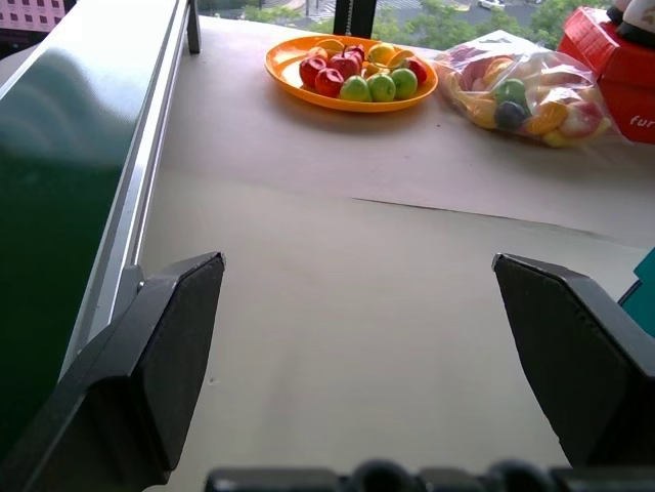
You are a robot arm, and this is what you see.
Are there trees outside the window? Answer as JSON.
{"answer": "yes"}
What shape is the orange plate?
The orange plate is round.
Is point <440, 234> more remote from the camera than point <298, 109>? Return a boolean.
False
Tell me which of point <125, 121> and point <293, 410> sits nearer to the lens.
Point <293, 410>
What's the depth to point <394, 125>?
403 millimetres
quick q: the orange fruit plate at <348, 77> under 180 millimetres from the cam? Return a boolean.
False
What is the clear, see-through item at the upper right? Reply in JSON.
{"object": "plastic bag"}
